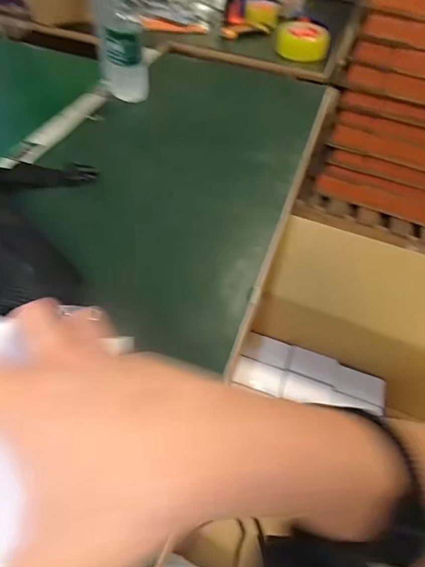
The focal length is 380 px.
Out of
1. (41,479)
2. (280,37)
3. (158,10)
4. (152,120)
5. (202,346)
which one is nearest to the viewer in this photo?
(41,479)

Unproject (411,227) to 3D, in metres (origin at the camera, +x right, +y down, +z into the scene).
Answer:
(0.750, -0.212, 1.440)

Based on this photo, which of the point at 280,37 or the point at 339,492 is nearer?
the point at 339,492

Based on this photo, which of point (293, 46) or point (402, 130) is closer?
point (293, 46)

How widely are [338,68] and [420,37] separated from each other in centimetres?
24.5

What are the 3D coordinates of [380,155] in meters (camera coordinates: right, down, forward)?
(0.643, -0.492, 1.463)

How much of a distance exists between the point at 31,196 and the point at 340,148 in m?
1.254

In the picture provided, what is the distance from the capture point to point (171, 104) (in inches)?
28.04

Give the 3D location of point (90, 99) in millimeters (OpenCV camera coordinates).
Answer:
(-222, -335, 693)

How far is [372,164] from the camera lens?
1.484m

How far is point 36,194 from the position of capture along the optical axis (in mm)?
548

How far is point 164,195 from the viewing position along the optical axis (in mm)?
635

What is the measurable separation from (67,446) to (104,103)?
2.226ft

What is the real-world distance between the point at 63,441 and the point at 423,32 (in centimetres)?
145.9

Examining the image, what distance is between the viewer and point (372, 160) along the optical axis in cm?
149.9

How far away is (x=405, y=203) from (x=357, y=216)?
0.247 meters

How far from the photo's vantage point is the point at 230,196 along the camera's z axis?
2.053 ft

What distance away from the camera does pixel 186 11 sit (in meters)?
0.990

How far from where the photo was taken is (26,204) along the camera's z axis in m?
0.536

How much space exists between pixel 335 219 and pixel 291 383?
3.131 feet

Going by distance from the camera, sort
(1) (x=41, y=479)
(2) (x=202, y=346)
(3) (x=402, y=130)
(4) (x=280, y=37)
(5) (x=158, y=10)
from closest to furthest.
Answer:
1. (1) (x=41, y=479)
2. (2) (x=202, y=346)
3. (4) (x=280, y=37)
4. (5) (x=158, y=10)
5. (3) (x=402, y=130)

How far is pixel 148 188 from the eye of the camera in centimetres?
63.1

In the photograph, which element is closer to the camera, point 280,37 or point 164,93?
point 164,93
